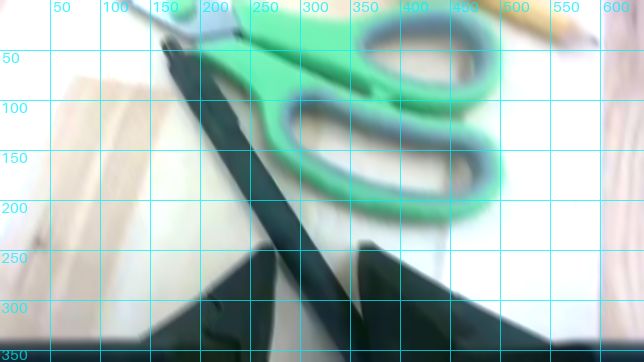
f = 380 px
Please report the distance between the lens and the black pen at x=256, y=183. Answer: 10.7cm
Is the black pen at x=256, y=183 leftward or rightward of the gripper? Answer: Left
